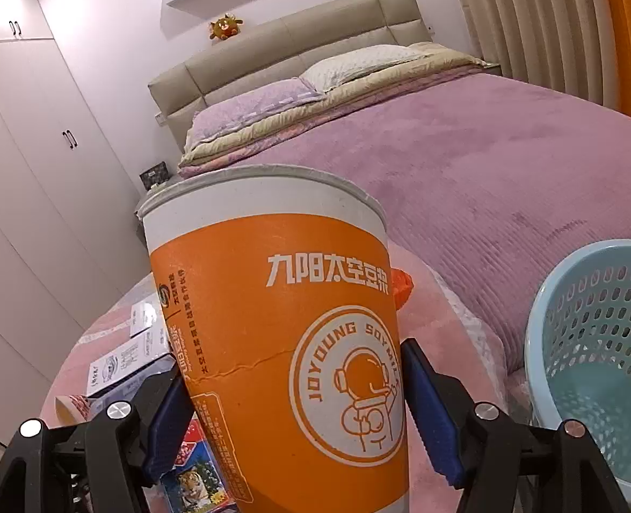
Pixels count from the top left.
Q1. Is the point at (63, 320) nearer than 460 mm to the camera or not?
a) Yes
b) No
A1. b)

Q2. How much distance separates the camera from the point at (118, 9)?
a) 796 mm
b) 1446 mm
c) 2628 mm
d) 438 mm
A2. b)

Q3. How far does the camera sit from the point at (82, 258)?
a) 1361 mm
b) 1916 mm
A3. a)

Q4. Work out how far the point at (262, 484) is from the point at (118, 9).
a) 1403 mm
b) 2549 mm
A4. b)

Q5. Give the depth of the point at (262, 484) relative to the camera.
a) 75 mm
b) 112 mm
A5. a)

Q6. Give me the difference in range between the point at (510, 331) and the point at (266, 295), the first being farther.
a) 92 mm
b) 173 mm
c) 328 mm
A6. c)

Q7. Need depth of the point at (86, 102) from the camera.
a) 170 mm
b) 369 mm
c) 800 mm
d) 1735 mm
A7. d)

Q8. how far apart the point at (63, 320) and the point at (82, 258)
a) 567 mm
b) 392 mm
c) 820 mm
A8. b)

